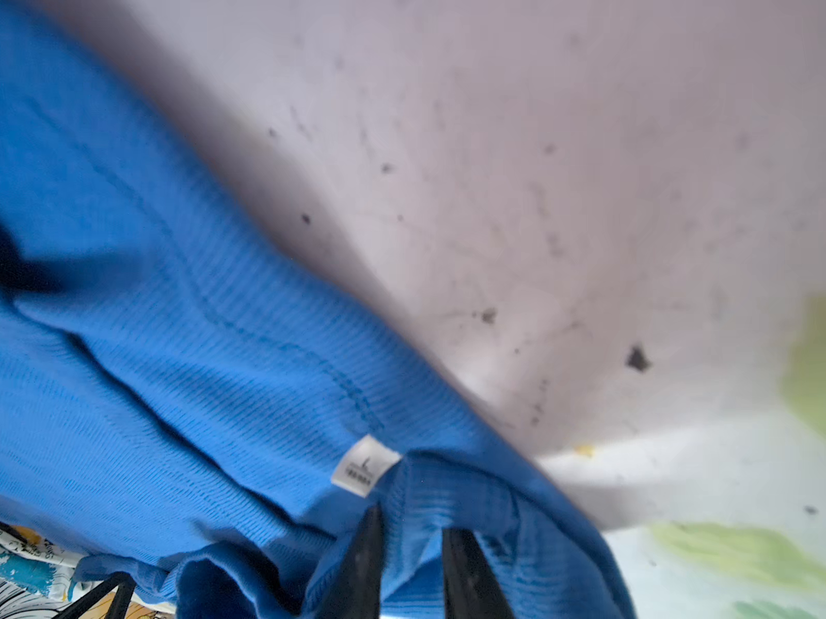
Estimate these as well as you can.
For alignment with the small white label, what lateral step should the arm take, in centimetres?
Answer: 1.1 left
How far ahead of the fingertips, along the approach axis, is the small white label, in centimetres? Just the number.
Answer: 0.6
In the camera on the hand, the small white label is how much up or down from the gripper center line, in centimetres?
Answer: 1.6 up
